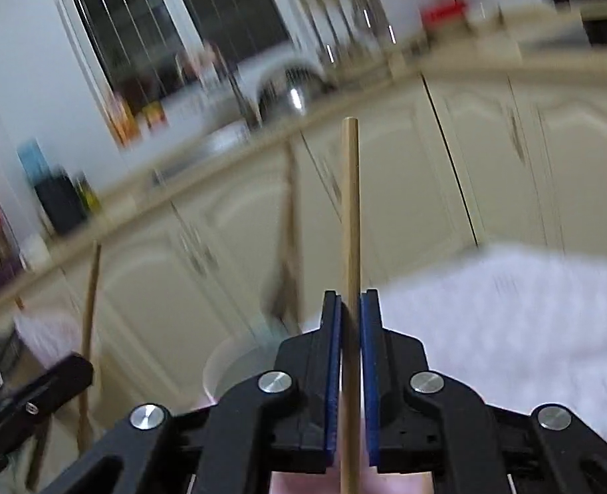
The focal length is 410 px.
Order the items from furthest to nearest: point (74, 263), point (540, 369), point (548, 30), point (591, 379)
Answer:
point (74, 263) → point (548, 30) → point (540, 369) → point (591, 379)

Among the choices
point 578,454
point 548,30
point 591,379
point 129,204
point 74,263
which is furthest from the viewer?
point 129,204

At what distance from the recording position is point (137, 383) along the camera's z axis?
132.4cm

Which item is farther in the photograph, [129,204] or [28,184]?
[28,184]

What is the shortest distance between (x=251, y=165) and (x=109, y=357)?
0.813 meters

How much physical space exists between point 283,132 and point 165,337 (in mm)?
754

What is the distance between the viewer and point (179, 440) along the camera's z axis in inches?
3.05

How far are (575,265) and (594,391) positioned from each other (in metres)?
0.146

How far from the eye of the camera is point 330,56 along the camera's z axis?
5.327 feet

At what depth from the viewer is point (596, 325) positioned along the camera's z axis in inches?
10.61

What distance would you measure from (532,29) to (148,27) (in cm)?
150.0

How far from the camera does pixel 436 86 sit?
113.7 cm

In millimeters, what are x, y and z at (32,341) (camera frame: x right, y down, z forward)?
(-847, 314, 1053)

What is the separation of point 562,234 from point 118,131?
1.657 m

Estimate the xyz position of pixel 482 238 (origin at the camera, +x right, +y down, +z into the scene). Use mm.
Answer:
(649, -24, 1402)

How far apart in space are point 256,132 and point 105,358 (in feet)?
3.042

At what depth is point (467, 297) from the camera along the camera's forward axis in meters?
0.382

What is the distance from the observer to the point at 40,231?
144.5 centimetres

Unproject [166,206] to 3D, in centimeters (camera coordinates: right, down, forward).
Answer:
(-39.7, -10.8, 114.0)

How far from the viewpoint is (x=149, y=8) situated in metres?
1.468

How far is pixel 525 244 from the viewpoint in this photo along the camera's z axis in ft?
3.721

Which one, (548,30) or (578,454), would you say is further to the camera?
(548,30)

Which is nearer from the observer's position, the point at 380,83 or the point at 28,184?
the point at 380,83
